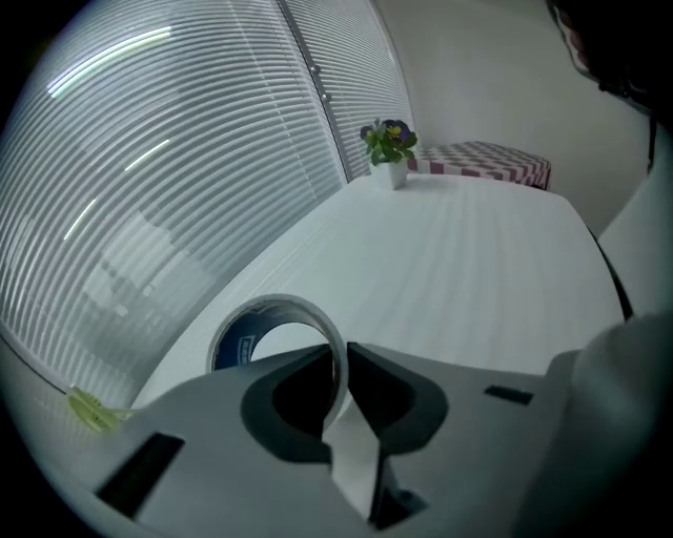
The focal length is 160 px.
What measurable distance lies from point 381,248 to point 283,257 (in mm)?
165

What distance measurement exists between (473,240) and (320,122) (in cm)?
51.8

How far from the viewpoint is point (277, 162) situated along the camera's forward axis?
0.33m

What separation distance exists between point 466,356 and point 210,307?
14.65 inches

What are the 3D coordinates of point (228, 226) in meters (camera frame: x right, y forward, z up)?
(-0.231, 0.293, 0.090)

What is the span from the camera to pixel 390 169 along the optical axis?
0.923 feet

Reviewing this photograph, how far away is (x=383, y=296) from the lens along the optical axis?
0.15m

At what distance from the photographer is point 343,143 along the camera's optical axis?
18.27 inches

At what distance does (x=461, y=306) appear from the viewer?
11.7cm

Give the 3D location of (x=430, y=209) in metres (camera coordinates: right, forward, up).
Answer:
(0.150, 0.226, 0.096)

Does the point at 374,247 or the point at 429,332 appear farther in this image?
the point at 374,247

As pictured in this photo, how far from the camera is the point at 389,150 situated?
0.823 feet

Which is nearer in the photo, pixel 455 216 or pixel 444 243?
pixel 444 243

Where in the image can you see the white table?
[473,262]

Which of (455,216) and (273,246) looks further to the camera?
(273,246)

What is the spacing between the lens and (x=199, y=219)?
0.792ft

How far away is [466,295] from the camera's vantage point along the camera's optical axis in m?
0.12

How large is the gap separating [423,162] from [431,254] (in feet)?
2.24
